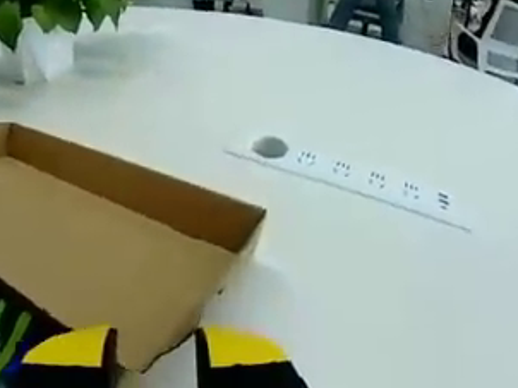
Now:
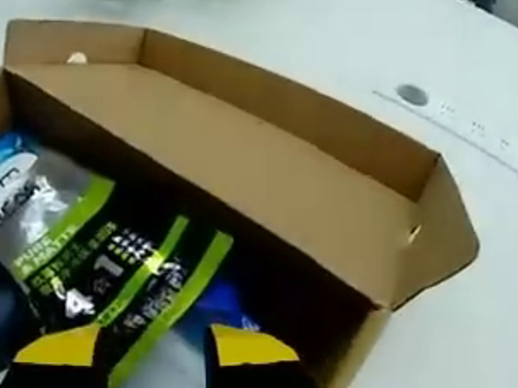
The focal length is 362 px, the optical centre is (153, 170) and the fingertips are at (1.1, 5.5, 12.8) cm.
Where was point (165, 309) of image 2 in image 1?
out of view
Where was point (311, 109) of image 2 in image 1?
[144, 187]
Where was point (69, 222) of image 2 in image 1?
out of view
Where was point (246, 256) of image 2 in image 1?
[40, 328]
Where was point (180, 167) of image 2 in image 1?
out of view
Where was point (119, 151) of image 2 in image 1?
out of view
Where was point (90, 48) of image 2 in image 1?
out of view
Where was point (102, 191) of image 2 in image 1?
out of view
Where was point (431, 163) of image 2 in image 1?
[256, 220]
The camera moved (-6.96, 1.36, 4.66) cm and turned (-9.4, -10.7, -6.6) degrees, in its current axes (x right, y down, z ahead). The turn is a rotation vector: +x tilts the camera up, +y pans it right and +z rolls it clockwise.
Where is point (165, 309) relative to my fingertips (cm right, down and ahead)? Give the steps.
Same point in image 1: out of view, so can't triangulate
Depth ≈ 13.8 cm
Right of the camera ≈ 0.5 cm
Down from the camera ≈ 5.6 cm
From the fingertips = (right, down, depth) − fingertips = (0.5, 5.6, 13.8) − (1.1, 5.5, 12.8) = (-0.6, 0.1, 1.0) cm
Would the fingertips close on that exact spot? maybe
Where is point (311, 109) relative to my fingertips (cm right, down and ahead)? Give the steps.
Same point in image 1: (144, 187)
Lens distortion: too large to triangulate
Depth ≈ 25.4 cm
Right of the camera ≈ 12.0 cm
Down from the camera ≈ -4.6 cm
From the fingertips = (right, down, depth) − fingertips = (12.0, -4.6, 25.4) − (1.1, 5.5, 12.8) = (10.9, -10.1, 12.6) cm
Would the fingertips close on that exact spot? no
